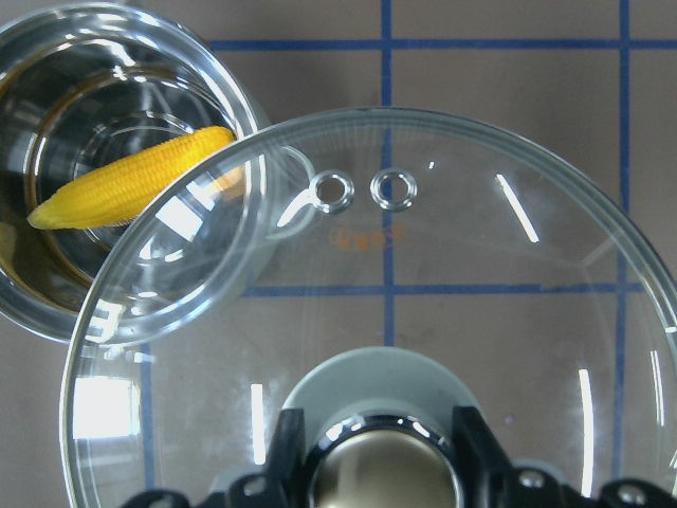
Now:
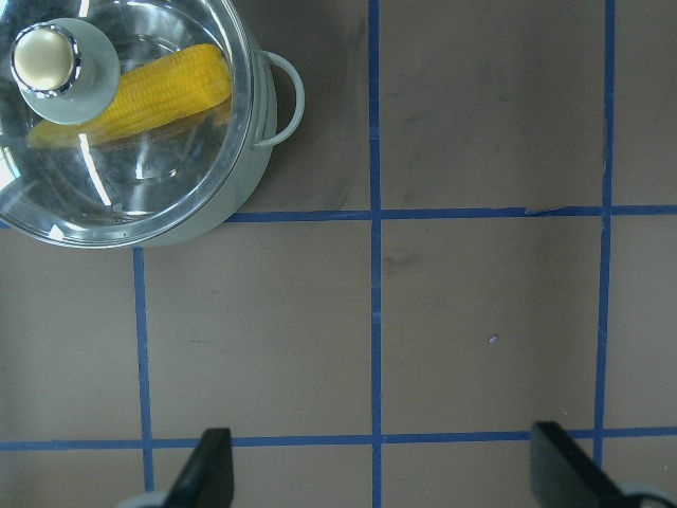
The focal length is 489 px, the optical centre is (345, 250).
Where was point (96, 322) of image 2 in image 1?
hidden
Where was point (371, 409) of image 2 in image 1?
hidden
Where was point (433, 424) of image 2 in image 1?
hidden
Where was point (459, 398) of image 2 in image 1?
hidden
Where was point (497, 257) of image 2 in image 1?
[513, 334]
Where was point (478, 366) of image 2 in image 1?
hidden
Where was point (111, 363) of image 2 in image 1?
hidden
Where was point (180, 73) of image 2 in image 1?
[191, 159]
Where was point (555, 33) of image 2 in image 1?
[570, 108]
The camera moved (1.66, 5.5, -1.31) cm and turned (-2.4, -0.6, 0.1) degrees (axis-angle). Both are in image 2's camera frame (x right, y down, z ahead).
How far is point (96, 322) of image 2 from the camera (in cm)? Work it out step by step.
In image 1: hidden, so can't triangulate
Estimated depth ~ 50.4 cm
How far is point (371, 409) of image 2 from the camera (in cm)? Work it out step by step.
In image 1: hidden, so can't triangulate
Estimated depth ~ 51.5 cm
